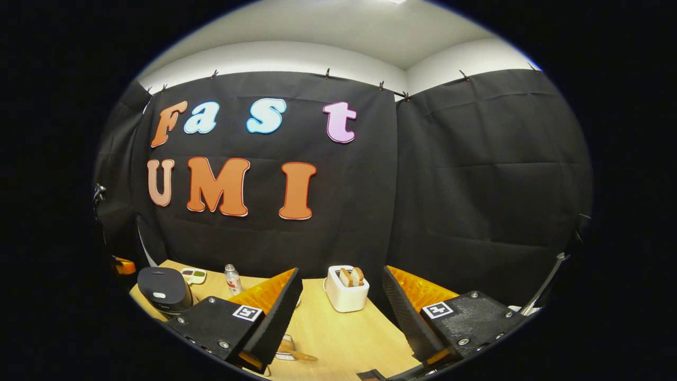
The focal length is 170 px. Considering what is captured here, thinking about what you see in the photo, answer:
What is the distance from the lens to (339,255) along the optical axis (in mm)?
877

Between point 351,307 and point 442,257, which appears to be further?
point 442,257

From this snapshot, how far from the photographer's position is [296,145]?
0.77 meters

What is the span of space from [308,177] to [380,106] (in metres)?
0.66

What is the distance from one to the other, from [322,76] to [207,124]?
721 mm

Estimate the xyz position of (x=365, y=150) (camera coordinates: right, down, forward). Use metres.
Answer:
(0.136, -0.270, 0.875)

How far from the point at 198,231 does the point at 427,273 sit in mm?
1210

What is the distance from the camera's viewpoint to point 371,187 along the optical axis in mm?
896

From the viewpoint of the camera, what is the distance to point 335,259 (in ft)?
2.86

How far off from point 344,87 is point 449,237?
41.98 inches

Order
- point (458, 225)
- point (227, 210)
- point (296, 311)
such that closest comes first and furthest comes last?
point (296, 311) < point (458, 225) < point (227, 210)

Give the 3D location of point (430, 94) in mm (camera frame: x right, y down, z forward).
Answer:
(537, -670, 731)

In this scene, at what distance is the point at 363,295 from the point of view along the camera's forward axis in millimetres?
513

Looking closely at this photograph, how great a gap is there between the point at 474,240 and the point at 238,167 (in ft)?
3.65

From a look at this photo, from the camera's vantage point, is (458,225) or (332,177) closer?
(458,225)

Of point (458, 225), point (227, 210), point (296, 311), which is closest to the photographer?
point (296, 311)

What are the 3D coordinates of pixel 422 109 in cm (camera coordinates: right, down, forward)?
(48.8, -56.8, 79.8)

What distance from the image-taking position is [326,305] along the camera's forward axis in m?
0.57

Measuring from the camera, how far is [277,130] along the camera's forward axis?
0.73m

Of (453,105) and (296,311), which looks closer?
(296,311)

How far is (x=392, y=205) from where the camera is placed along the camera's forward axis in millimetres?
941

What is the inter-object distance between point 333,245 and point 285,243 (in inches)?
9.94

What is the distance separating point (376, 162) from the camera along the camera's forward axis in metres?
0.90
